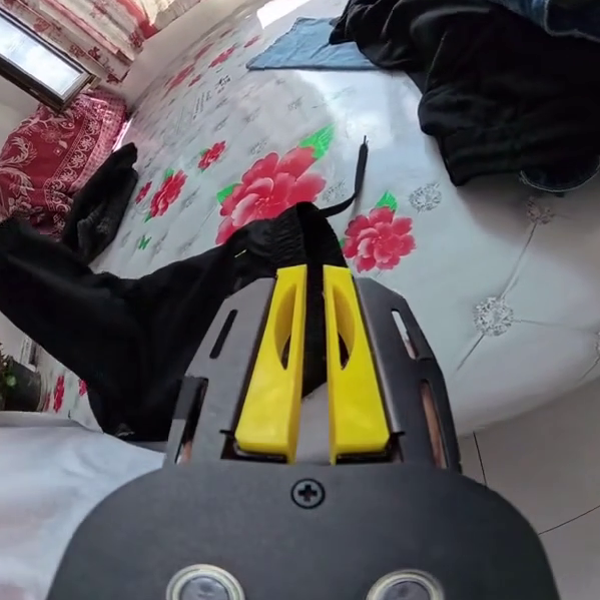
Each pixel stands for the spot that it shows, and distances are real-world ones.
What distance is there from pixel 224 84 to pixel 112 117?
138.0 centimetres

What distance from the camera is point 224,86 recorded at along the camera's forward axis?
0.81 metres

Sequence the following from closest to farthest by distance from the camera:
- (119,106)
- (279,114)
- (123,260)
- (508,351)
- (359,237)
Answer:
(508,351) < (359,237) < (279,114) < (123,260) < (119,106)

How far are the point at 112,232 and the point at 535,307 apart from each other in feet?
3.63

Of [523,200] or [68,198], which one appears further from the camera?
[68,198]

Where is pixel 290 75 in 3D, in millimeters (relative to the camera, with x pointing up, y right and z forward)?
(583, -23, 592)

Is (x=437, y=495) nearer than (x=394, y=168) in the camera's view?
Yes

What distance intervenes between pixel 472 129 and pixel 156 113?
158.6cm

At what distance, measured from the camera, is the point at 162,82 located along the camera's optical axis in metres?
1.47

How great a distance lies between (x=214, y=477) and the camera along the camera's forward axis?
5.1 cm

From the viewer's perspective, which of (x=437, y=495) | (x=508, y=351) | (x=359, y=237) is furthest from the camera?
(x=359, y=237)

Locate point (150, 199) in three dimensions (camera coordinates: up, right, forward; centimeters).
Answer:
(30.9, -47.3, 77.9)

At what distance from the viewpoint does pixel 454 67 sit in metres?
0.25

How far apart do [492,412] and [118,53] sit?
8.075 ft

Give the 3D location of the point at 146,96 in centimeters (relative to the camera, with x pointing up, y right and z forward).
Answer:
(148.7, -115.2, 156.4)

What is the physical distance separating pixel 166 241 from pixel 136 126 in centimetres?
135.8

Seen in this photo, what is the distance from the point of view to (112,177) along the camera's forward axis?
83.2 cm

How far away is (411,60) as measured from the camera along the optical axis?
369 mm

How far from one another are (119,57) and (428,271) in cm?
231.2

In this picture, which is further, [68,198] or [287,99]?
[68,198]

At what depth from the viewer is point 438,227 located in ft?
0.99

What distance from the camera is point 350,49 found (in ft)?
1.64

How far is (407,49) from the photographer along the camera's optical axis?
1.181ft
